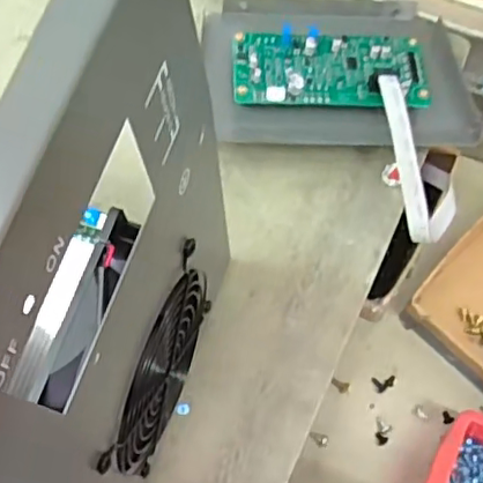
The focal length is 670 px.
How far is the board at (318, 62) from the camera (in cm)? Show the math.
Opposite edges: (231, 65), (424, 70)
Physical span: about 13.6 cm
Span in pixels = sqrt((424 - 231)^2 + (70 - 65)^2) = 193 px
Depth = focal length * physical span / span in pixels = 670 * 13.6 / 193 = 47.2 cm
